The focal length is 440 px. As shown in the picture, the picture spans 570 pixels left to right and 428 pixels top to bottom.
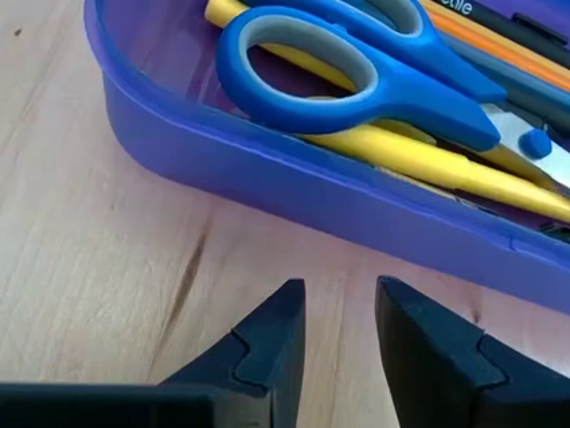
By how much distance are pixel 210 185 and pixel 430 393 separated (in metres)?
0.068

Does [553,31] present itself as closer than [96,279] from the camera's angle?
No

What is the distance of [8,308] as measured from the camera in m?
0.102

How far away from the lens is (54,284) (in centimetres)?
10.8

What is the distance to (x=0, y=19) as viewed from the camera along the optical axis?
126 mm

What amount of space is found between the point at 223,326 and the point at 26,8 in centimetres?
11.1

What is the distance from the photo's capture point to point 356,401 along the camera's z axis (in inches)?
4.74

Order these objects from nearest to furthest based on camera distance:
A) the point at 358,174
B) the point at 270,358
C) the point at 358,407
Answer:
the point at 270,358, the point at 358,174, the point at 358,407

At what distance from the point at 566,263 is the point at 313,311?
0.069 metres

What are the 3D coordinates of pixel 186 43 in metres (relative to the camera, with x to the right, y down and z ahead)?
(-0.032, -0.056, 0.143)

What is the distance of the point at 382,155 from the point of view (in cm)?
12.5

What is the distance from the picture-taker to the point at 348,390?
0.121 m

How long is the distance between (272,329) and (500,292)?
3.90 inches

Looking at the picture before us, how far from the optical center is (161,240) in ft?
0.393

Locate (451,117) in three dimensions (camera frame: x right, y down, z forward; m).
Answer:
(0.049, -0.029, 0.129)

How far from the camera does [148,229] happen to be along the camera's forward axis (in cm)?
12.0

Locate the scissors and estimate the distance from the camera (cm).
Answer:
(417, 88), 12.5 cm

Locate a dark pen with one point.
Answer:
[484, 10]

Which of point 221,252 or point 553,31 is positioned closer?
point 221,252
